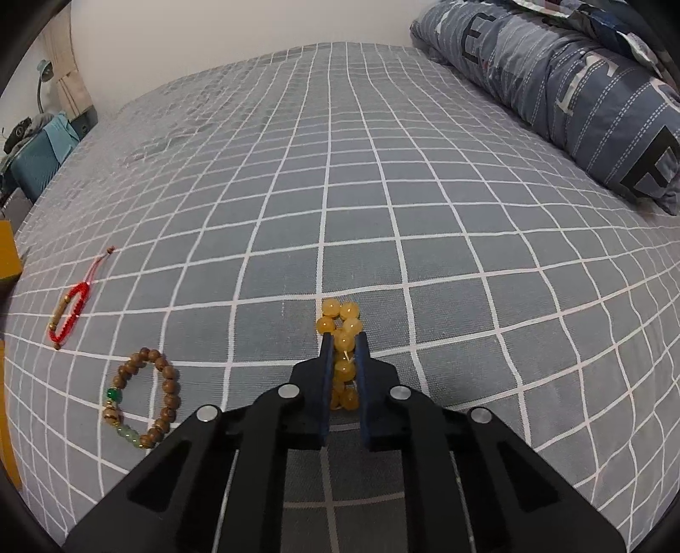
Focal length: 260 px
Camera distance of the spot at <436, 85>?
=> About 48.0 cm
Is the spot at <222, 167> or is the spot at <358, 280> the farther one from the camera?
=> The spot at <222, 167>
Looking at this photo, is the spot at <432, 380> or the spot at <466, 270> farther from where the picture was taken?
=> The spot at <466, 270>
